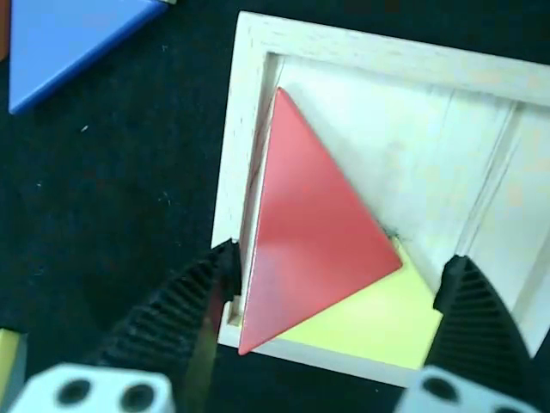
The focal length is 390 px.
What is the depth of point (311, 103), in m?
0.129
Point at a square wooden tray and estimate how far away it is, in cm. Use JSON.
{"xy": [436, 131], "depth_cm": 12.8}
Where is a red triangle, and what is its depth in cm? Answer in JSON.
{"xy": [321, 247], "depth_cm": 13.9}
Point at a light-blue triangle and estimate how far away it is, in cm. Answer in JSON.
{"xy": [60, 36], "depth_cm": 12.8}
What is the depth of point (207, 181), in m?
0.146
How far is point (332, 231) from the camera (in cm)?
13.7
